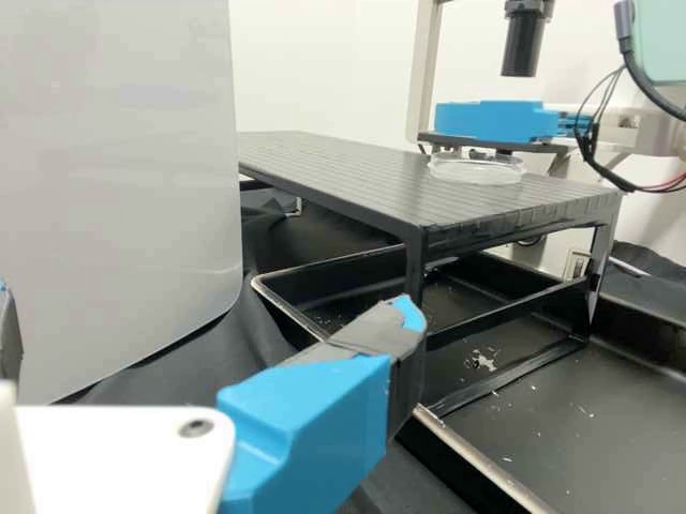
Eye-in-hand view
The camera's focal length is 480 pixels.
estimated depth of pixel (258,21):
1121 millimetres
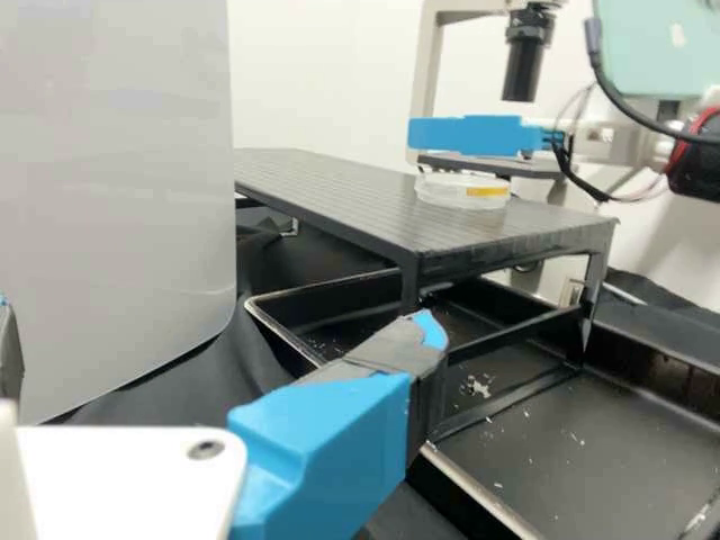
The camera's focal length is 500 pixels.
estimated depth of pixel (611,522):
318 millimetres
